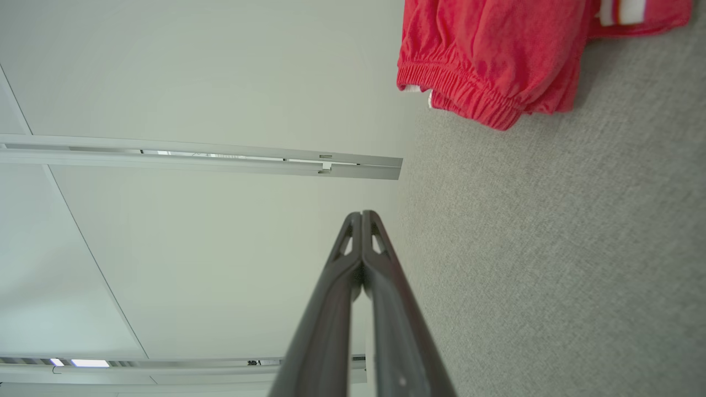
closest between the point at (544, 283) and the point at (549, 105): The point at (549, 105).
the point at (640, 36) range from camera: 11.1 cm.
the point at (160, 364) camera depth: 131.6 cm.
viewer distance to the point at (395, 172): 82.1 cm.
